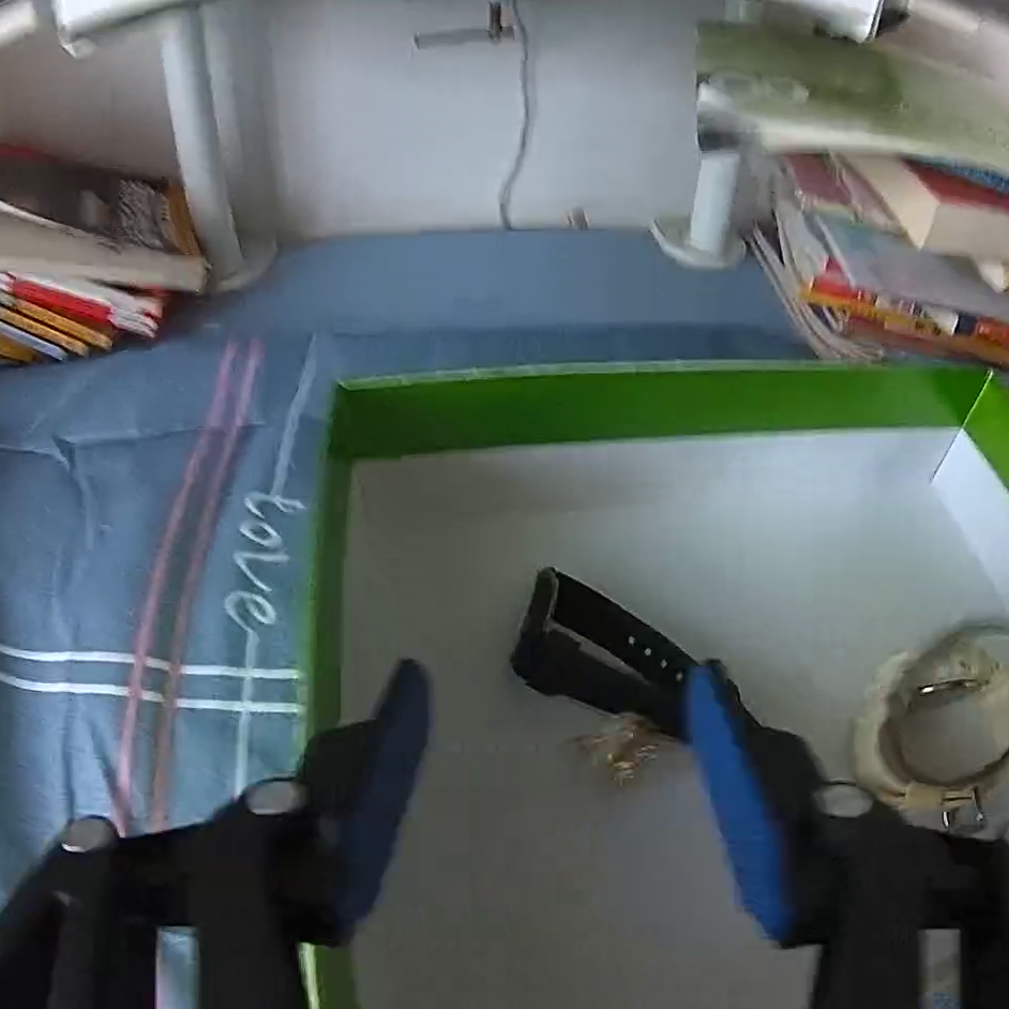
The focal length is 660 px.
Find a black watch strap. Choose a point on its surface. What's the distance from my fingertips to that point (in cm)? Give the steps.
Where the fingertips would meet: at (553, 678), depth ≈ 13.1 cm
Black watch strap: at (588, 650), depth ≈ 20.3 cm
Forward = object depth − fingertip depth = 20.3 − 13.1 = 7.2 cm
Right of the fingertips ≈ 1.1 cm
Down from the fingertips ≈ 1.0 cm
Straight-line distance = √(forward² + right² + down²) = √(7.2² + 1.1² + 1.0²) = 7.4 cm
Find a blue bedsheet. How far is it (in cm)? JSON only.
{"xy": [34, 612], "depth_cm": 21.6}
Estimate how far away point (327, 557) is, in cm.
17.3
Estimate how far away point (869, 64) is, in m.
0.27
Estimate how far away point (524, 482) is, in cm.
25.0
